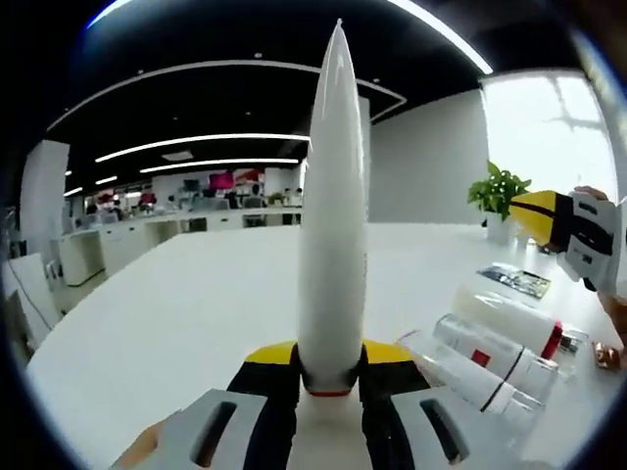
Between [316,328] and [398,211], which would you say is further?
[398,211]

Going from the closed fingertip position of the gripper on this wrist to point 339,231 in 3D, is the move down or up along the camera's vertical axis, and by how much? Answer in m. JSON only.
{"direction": "up", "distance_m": 0.057}

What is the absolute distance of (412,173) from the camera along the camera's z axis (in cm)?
295.0

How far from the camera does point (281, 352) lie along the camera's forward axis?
8.7 cm

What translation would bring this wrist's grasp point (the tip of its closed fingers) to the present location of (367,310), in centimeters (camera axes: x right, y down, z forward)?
(5.3, 2.2, 10.4)

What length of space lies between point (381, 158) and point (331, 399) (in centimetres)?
409.1

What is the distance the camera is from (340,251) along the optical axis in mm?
79

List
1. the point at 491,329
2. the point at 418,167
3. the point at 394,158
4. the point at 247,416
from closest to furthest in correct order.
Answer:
the point at 247,416, the point at 491,329, the point at 418,167, the point at 394,158

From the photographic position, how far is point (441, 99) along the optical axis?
6.937 ft

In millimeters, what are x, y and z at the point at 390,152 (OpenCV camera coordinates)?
(1210, -1737, 3359)

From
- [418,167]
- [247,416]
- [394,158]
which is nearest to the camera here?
[247,416]

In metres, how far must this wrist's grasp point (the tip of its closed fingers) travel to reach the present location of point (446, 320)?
0.107

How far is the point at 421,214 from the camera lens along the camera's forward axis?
2.891 meters

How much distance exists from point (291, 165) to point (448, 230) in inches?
188.22

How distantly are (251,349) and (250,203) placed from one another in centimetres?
416.7

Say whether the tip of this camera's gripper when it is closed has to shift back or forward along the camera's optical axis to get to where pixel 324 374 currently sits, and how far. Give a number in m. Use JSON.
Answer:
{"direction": "back", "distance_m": 0.045}

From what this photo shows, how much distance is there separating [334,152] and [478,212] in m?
2.714

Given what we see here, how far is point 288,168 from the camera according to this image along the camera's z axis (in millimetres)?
5018

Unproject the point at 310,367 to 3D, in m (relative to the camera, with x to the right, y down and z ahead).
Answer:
(-0.006, 0.053, 0.082)

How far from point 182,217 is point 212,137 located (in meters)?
2.715

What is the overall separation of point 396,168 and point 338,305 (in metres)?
3.713

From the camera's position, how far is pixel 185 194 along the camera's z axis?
4147mm

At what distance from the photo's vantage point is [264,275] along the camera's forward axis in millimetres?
334

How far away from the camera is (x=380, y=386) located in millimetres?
62

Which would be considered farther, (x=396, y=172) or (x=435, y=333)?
(x=396, y=172)

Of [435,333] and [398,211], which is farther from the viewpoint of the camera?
[398,211]

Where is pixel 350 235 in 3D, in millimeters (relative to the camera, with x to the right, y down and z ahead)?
(10, -5, 79)
